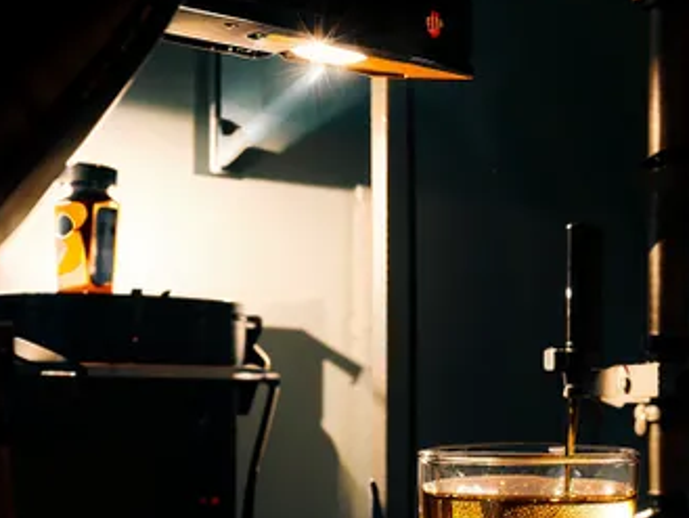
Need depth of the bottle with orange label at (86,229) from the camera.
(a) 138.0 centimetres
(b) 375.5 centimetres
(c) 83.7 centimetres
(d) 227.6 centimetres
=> a
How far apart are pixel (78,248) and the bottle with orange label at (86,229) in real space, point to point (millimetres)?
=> 13 millimetres.
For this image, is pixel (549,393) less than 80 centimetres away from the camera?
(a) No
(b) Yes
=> a
